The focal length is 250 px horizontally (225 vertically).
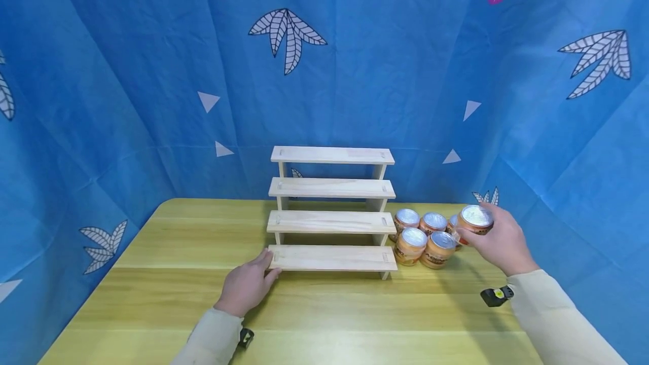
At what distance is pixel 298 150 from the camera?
0.627 metres

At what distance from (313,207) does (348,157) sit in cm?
23.4

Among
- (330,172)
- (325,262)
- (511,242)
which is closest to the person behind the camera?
(511,242)

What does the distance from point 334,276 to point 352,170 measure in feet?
1.059

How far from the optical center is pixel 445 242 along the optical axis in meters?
0.577

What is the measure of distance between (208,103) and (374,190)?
0.456m

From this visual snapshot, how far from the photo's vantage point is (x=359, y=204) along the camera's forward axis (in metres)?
0.766

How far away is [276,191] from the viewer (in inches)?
22.50

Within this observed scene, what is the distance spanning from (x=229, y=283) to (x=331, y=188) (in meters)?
0.306

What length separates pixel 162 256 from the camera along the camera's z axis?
0.619 m

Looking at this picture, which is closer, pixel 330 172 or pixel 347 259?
pixel 347 259

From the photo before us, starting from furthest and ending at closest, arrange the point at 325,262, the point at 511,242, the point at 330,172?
the point at 330,172, the point at 325,262, the point at 511,242

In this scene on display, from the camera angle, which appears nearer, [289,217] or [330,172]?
[289,217]

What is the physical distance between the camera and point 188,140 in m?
0.645

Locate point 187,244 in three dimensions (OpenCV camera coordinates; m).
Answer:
(-0.355, 0.182, 0.649)

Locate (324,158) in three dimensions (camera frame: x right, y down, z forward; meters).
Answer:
(0.004, -0.065, 0.599)

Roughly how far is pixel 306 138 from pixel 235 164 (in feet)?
0.736

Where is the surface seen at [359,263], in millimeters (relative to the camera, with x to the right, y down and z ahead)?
(84, 204, 560)

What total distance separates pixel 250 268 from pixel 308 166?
0.349 m

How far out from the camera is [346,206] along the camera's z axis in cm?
76.3

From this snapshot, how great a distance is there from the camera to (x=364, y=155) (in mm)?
616

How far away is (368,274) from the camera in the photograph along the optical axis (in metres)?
0.588
